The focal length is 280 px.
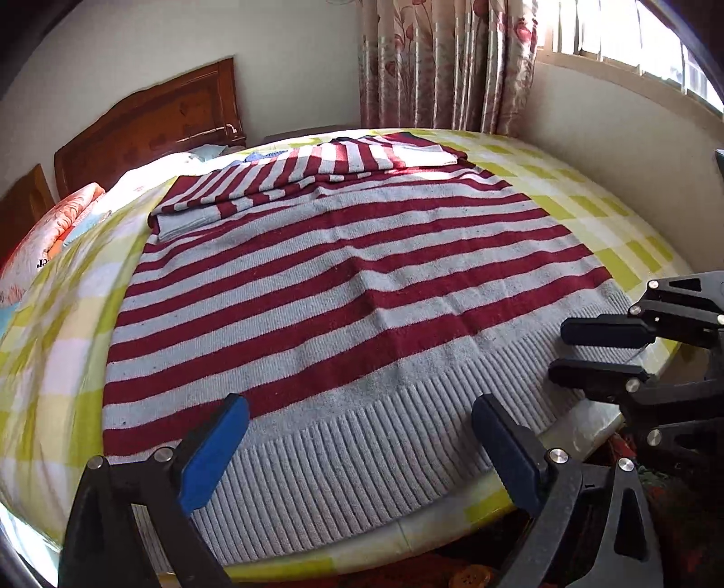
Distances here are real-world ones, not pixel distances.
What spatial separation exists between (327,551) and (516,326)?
0.15 meters

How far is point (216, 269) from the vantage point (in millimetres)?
180

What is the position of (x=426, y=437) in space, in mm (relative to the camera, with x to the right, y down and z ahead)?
(29, 52, 109)

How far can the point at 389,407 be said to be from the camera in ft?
0.38

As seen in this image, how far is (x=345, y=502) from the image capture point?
0.09 metres

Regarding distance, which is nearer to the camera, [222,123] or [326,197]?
[326,197]

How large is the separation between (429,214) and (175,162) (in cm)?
110.3

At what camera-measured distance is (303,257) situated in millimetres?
181

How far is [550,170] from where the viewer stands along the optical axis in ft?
1.18

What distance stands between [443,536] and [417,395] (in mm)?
65

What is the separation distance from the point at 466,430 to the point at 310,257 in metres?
0.14

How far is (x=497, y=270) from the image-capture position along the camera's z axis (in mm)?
170

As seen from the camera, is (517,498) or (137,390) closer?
(517,498)

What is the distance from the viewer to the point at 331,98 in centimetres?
132.1

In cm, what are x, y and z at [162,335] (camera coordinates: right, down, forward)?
(-12.4, 1.2, 14.3)

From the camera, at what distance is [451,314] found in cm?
14.6

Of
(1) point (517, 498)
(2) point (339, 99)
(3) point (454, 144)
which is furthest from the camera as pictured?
(2) point (339, 99)

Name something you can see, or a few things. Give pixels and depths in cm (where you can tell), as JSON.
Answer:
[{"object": "sunlit window", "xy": [634, 40]}, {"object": "red-grey striped sweater", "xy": [343, 289], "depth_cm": 16.0}]
